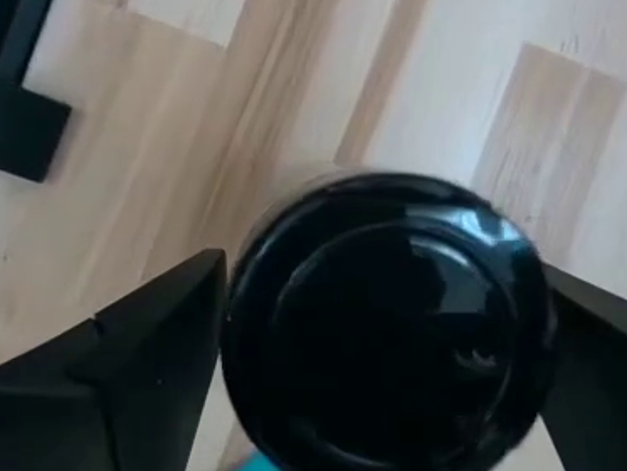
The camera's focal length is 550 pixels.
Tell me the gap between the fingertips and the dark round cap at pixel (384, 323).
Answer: approx 1.5 inches
